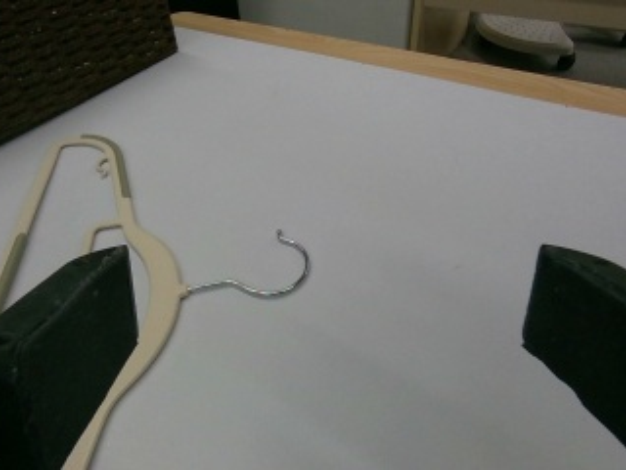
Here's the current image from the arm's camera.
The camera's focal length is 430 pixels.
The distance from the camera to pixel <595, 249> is 26.3 cm.
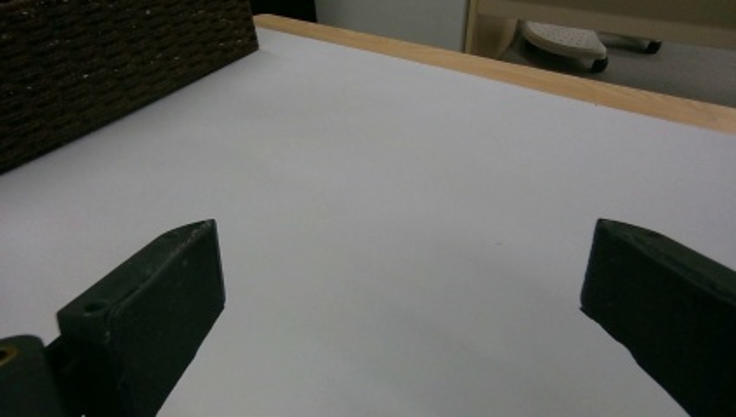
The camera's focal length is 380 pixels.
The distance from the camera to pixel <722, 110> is 38.5 cm.
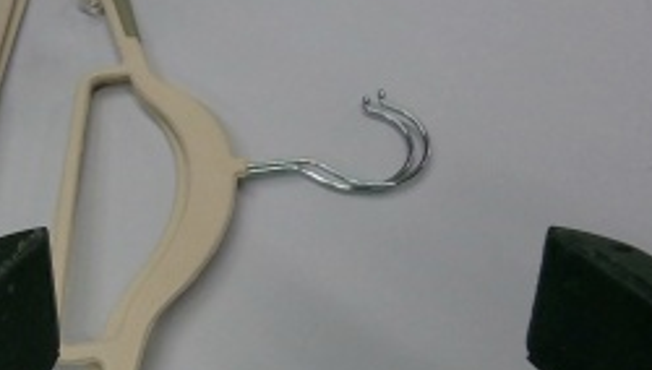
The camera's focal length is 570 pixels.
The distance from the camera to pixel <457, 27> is 29.8 cm.
